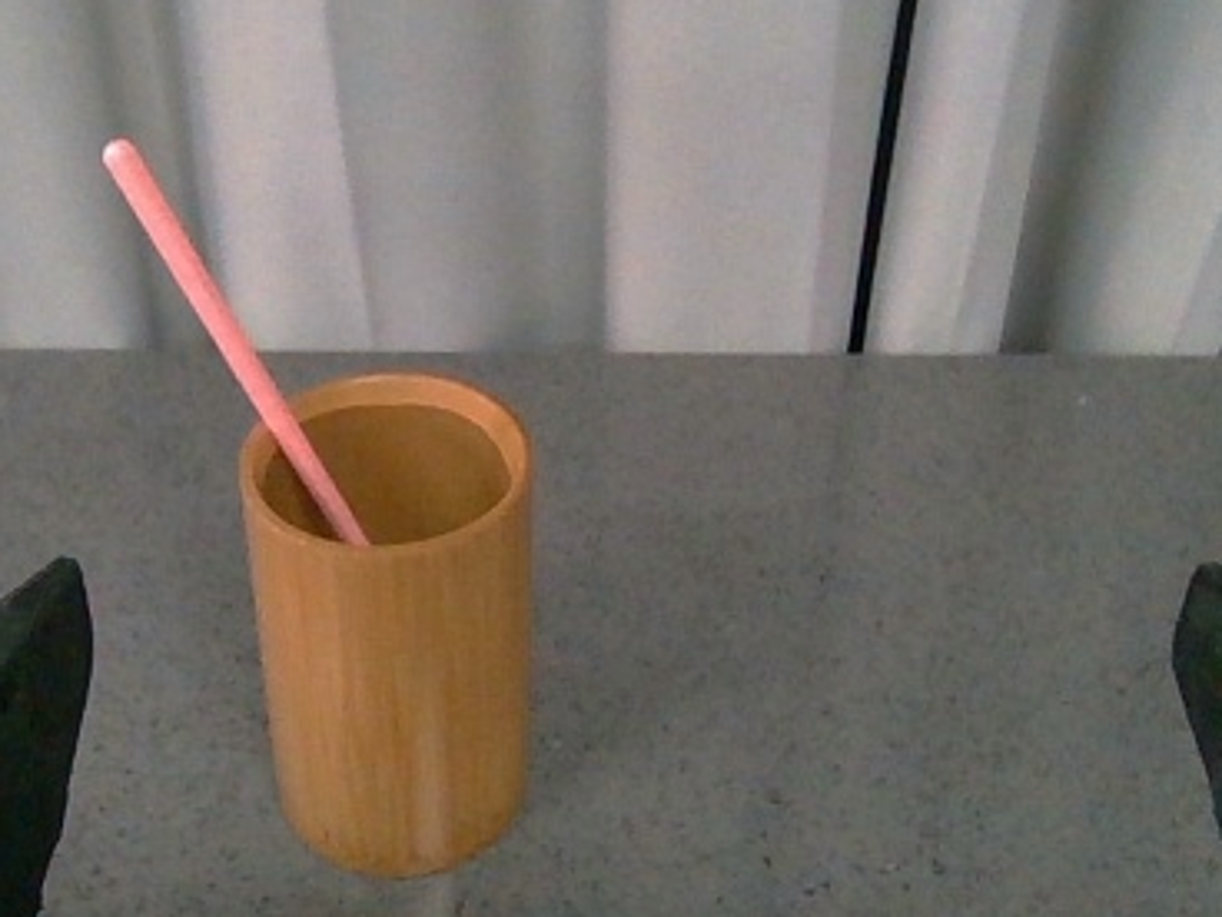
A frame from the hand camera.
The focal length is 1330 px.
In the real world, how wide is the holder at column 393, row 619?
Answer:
about 7.3 cm
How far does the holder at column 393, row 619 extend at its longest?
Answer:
about 14.6 cm
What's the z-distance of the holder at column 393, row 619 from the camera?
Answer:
about 33.5 cm
